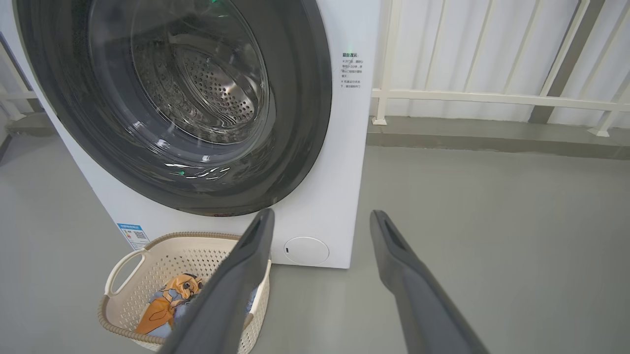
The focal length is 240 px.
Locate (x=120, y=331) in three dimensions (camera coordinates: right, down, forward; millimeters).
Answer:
(-300, 244, 369)

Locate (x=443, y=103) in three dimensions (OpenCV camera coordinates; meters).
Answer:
(0.679, -0.374, 1.265)

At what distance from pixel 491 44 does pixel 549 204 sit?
2.340 feet

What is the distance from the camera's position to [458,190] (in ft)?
2.89

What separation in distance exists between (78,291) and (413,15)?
1.44 meters

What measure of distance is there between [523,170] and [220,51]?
118.8 cm

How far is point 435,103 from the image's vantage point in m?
1.27

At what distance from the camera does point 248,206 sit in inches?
17.36

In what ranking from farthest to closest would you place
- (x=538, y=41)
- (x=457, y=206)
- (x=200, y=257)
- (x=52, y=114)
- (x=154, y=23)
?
(x=538, y=41)
(x=457, y=206)
(x=200, y=257)
(x=52, y=114)
(x=154, y=23)

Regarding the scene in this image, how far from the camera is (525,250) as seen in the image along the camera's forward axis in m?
0.64

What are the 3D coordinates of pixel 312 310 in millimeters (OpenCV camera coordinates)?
(-1, 292, 525)

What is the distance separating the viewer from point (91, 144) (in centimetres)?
41.3

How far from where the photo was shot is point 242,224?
0.53 metres

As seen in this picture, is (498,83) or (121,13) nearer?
(121,13)

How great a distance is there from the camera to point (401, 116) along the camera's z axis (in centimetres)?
131.8

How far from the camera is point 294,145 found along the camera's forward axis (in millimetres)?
364

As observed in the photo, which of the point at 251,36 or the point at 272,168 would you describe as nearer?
the point at 251,36

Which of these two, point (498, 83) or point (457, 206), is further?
point (498, 83)

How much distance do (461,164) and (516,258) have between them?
49.1 centimetres

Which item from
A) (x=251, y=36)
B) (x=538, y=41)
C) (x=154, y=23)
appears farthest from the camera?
(x=538, y=41)

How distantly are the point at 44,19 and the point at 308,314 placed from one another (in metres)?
0.66

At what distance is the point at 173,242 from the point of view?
541 millimetres

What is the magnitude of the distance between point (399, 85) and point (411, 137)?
25.9 centimetres
